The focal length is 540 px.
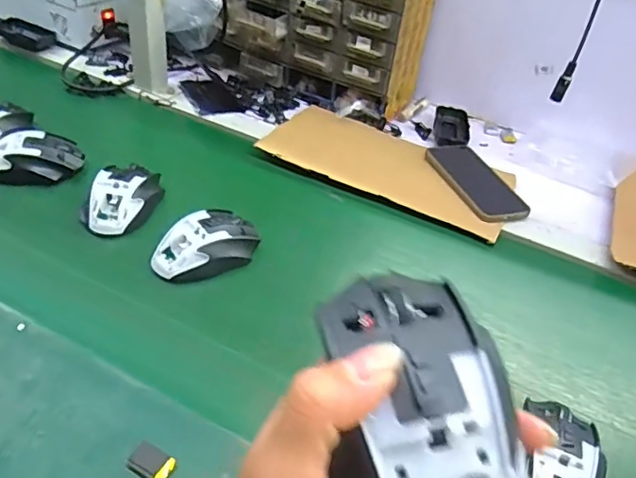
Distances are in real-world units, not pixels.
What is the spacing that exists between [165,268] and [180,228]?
1.83 inches

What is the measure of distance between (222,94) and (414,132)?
315 millimetres

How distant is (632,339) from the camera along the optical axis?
61.3 cm

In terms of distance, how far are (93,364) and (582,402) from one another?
1.447ft

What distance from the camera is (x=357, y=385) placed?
170mm

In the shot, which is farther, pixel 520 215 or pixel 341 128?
pixel 341 128

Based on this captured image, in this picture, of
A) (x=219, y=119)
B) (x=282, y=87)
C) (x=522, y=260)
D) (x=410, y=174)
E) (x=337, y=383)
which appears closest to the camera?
(x=337, y=383)

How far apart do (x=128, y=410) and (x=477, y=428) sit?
327 mm

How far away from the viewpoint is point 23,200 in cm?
62.1

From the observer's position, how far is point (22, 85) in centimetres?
88.8

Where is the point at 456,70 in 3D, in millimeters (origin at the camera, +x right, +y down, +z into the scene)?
(241, -294, 942)

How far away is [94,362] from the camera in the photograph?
0.463 meters

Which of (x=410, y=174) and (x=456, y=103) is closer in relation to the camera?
(x=410, y=174)

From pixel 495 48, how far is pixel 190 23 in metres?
0.502

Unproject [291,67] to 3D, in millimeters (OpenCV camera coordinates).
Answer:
(-44, -277, 873)

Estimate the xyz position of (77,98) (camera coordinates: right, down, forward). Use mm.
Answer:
(-372, -217, 835)

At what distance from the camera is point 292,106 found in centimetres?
87.0

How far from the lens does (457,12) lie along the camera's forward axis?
0.904m

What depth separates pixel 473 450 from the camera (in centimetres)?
17.9

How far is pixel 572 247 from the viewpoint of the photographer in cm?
66.7

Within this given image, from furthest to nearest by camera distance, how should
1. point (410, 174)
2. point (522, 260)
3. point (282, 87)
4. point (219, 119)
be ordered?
point (282, 87) → point (219, 119) → point (410, 174) → point (522, 260)

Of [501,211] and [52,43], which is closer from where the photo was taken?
[501,211]

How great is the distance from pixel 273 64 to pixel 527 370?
60.4cm
